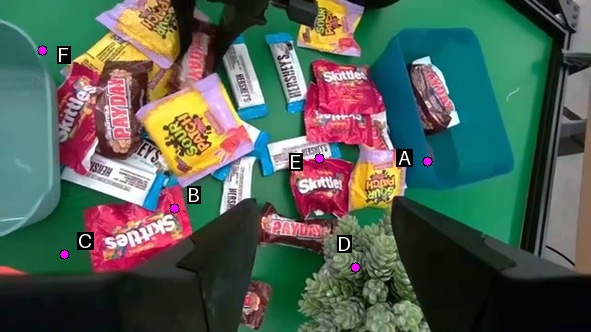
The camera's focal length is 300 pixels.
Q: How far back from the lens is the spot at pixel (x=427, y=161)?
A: 317 mm
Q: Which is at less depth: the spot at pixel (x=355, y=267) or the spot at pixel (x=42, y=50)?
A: the spot at pixel (x=355, y=267)
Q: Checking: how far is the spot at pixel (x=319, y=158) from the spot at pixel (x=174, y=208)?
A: 158 mm
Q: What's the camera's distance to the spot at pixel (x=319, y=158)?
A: 336 mm
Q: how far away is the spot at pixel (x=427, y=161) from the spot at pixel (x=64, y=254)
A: 351 mm
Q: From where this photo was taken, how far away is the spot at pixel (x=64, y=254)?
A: 252 mm
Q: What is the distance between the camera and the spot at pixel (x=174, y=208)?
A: 279 mm
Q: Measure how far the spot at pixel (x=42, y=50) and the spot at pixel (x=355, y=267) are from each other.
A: 334 mm
